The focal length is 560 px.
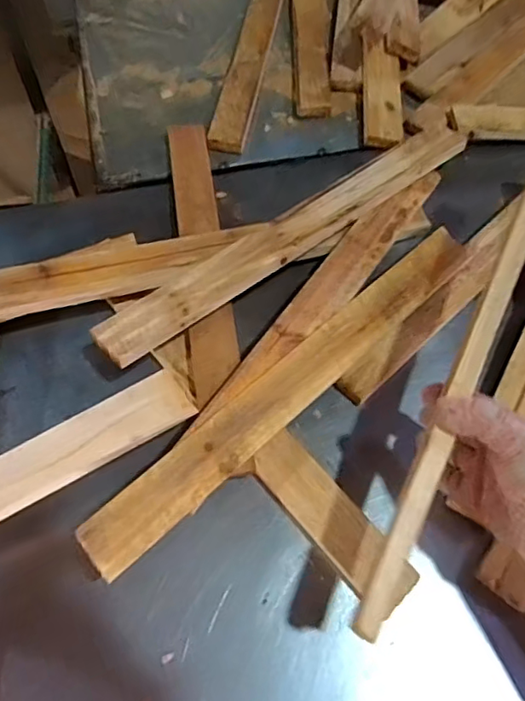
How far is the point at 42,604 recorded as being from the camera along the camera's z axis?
0.500 m

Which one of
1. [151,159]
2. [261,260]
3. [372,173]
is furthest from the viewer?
[151,159]

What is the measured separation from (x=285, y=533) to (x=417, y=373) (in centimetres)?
22.8

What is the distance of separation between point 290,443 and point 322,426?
4.7cm

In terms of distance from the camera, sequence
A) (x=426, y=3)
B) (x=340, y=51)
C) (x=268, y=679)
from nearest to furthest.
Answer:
(x=268, y=679), (x=340, y=51), (x=426, y=3)

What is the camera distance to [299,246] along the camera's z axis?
0.620 metres

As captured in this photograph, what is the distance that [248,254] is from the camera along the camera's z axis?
1.995ft

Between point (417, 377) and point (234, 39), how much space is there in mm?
631

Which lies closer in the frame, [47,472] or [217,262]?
[47,472]

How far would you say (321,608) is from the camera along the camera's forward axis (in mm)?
499

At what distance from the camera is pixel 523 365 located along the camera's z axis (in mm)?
588

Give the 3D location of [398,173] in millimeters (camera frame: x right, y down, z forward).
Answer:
(167, -218, 691)

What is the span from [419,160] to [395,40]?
0.262 m

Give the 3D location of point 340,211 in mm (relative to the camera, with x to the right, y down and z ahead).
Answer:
(90, -161, 647)

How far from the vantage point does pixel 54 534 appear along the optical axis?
52.7 centimetres

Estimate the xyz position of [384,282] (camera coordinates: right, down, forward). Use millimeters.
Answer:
(131, -73, 603)

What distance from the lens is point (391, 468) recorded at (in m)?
0.578

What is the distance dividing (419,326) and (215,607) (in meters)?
0.358

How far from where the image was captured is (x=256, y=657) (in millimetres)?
484

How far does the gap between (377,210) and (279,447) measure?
0.311 metres

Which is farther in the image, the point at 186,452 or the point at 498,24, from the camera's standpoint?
the point at 498,24

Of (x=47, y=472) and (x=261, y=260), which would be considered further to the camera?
(x=261, y=260)

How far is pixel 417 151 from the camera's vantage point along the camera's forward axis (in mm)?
712
